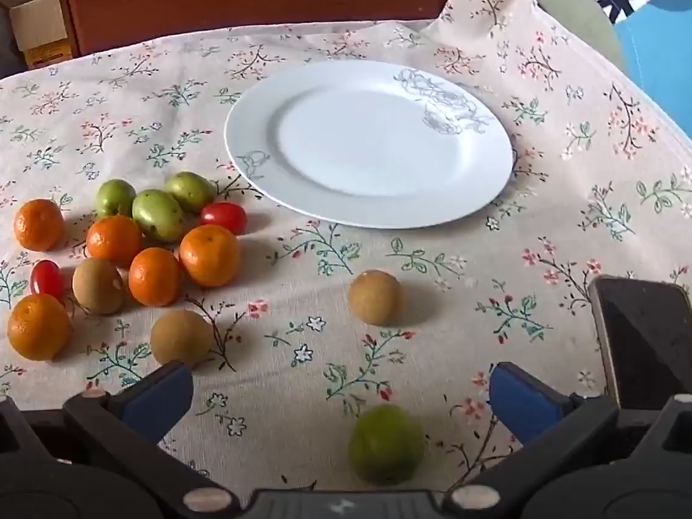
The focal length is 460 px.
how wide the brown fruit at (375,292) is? around 2.5 cm
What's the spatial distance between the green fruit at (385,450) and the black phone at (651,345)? around 16.5 cm
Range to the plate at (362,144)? around 31.8 cm
